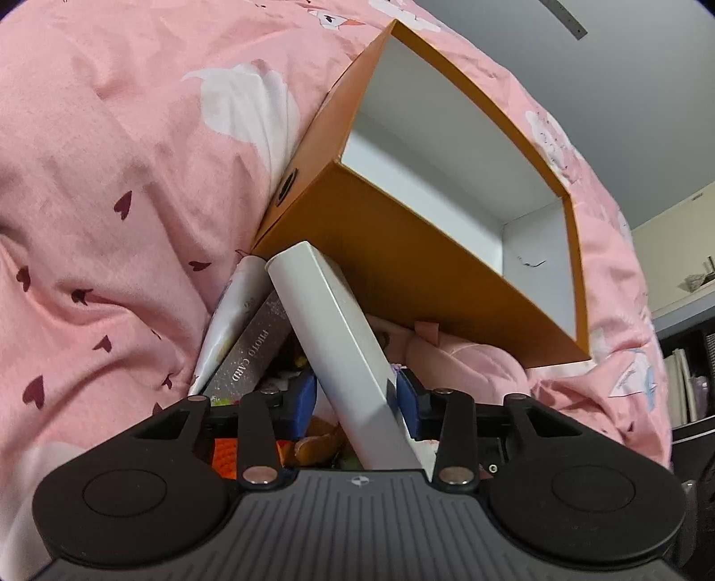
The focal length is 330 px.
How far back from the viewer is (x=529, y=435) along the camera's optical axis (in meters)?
0.070

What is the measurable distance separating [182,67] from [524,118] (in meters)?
0.776

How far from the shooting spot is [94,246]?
0.377 ft

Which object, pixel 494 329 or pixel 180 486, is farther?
pixel 494 329

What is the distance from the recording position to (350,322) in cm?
14.9

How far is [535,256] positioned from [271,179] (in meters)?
0.313

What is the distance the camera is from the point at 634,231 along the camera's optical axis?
1950 mm

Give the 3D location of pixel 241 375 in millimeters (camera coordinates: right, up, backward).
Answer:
(-65, -43, -176)

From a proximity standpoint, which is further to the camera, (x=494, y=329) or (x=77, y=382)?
(x=494, y=329)

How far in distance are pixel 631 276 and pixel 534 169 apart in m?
0.351

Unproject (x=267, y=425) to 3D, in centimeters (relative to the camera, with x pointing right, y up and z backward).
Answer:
(-2.4, -3.3, -8.1)

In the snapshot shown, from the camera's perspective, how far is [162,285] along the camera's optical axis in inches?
6.27

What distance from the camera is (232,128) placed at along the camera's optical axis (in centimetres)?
19.8

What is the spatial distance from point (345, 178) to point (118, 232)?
112 millimetres

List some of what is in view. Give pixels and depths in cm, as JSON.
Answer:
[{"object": "orange box", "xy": [393, 250], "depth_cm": 18.5}, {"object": "flat white box", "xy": [339, 339], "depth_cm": 14.2}, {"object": "grey photo card pack", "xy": [250, 352], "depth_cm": 18.3}, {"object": "pink bedding", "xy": [111, 178], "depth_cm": 11.7}]

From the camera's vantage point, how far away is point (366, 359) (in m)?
0.141

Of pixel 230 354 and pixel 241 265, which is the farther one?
pixel 241 265

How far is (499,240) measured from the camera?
409 mm
